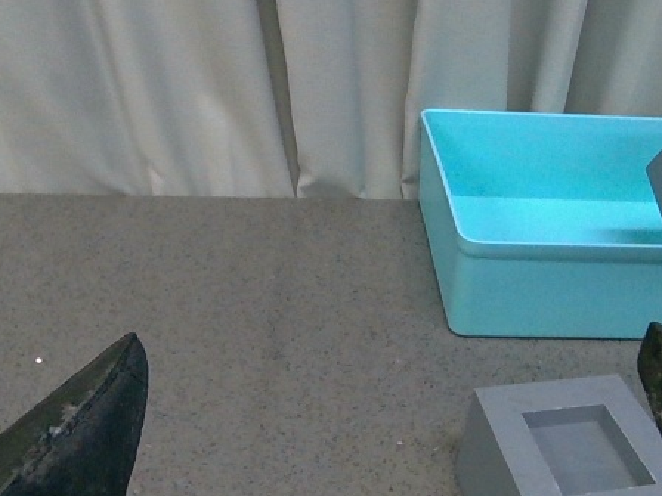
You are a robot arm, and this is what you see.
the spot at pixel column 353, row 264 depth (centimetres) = 56
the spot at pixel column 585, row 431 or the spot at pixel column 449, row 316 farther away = spot at pixel column 449, row 316
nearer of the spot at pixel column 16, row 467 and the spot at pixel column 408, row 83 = spot at pixel column 16, row 467
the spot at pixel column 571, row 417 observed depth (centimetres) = 33
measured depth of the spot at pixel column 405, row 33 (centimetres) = 57
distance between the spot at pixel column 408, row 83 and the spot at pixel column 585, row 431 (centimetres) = 39
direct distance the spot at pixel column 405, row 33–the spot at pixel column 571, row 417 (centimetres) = 39
